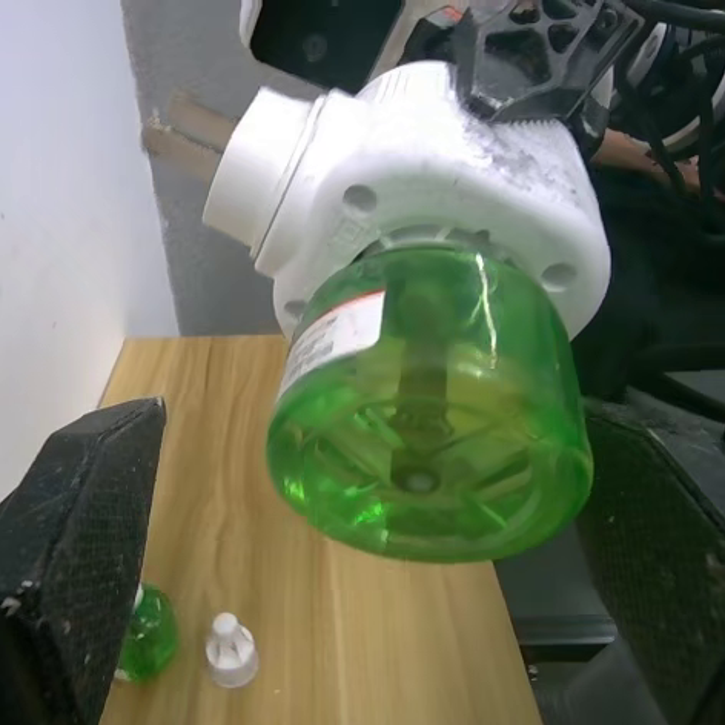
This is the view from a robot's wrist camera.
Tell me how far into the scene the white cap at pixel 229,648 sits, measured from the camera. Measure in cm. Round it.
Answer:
32
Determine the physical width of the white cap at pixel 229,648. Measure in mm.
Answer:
26
